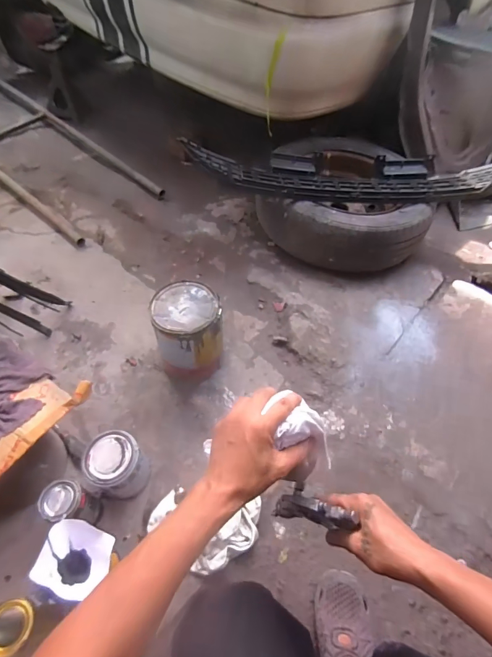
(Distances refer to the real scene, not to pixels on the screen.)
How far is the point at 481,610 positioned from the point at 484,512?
544 mm

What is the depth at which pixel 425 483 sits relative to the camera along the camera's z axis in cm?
79.6

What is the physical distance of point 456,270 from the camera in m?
1.283

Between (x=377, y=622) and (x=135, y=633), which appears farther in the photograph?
(x=377, y=622)

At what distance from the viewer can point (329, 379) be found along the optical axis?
3.045 ft

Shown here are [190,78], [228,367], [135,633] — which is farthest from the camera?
[190,78]

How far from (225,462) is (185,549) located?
9.4 cm

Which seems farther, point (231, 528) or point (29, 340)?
point (29, 340)

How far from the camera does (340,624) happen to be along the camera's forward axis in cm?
63.9

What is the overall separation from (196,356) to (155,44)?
1133 mm

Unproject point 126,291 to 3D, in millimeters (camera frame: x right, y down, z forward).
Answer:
(-362, -111, 1097)

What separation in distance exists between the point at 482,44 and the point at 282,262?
1.513 meters

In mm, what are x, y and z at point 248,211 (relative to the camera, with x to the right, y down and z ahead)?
(10, -425, 1314)

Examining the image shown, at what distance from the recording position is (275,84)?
109.3 cm

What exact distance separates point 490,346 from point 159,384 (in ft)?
2.977

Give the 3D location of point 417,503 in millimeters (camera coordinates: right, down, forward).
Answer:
(371, 377, 783)

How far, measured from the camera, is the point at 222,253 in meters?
1.199

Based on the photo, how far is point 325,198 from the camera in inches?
43.39

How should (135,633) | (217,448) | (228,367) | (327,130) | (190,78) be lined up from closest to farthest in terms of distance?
(135,633) → (217,448) → (228,367) → (190,78) → (327,130)

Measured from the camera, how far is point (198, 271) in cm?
114.0

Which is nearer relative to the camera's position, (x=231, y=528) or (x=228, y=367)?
(x=231, y=528)

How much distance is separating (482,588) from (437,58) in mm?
1584

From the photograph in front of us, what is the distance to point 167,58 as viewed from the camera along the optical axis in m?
1.264
